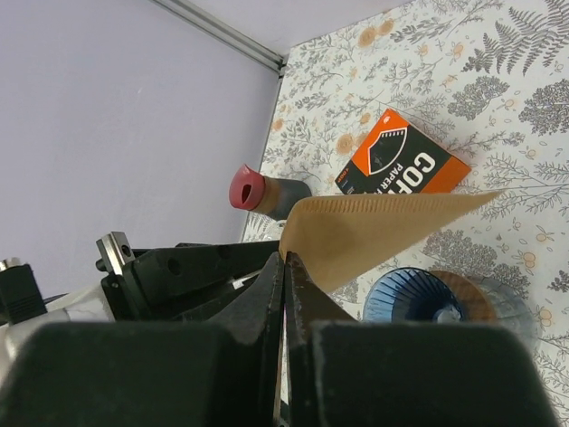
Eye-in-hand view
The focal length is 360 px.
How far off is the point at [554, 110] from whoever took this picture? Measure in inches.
About 15.2 inches.
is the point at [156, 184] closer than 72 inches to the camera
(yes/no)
Yes
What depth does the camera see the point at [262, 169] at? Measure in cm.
Approximately 80.9 centimetres.
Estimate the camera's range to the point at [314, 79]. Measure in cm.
Roughly 73.2 centimetres from the viewpoint.
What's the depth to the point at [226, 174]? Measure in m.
Approximately 0.859 metres.
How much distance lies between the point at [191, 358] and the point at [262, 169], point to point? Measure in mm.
roughly 787 millimetres
